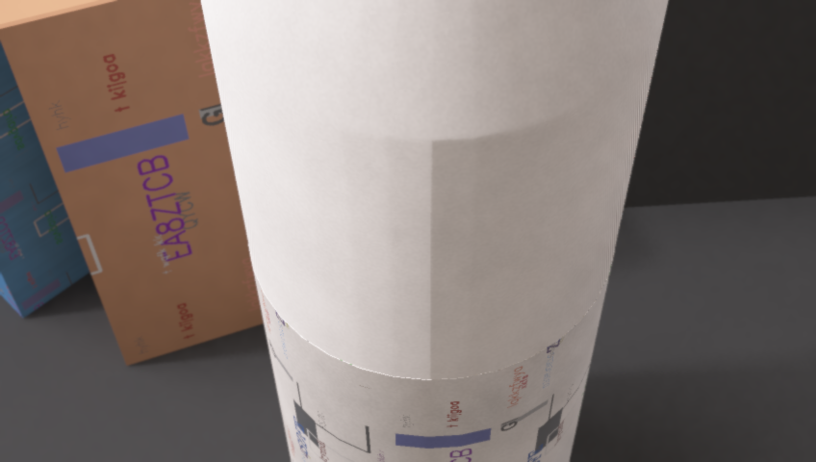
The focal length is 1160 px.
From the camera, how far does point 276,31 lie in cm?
19.4

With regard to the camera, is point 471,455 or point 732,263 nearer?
point 471,455

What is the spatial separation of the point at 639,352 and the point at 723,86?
0.341ft

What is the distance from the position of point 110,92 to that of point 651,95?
200 millimetres

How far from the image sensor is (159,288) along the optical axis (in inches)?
16.05

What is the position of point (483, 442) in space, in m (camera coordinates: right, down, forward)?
(0.018, 0.051, 0.279)

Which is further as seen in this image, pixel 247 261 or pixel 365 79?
pixel 247 261

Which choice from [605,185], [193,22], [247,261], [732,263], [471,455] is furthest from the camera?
[732,263]

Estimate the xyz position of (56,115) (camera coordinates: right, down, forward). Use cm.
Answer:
(-10.1, -3.3, 33.2)

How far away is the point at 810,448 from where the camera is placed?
41.3 cm

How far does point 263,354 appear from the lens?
0.439 metres

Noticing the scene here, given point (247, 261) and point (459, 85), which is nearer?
point (459, 85)

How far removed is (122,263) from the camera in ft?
1.282

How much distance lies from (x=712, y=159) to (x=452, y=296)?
10.26 inches

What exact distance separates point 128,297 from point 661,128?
0.208 metres

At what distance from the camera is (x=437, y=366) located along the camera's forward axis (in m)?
0.249

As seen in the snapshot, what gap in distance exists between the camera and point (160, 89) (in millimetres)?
338

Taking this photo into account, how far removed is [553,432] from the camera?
0.300 metres

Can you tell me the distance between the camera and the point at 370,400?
10.43 inches

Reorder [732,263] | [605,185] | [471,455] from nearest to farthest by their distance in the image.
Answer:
[605,185] < [471,455] < [732,263]

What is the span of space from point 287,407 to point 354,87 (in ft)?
0.455

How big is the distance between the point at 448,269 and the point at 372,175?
2.9cm

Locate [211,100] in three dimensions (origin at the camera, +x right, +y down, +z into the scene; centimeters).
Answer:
(-5.9, -3.9, 34.9)
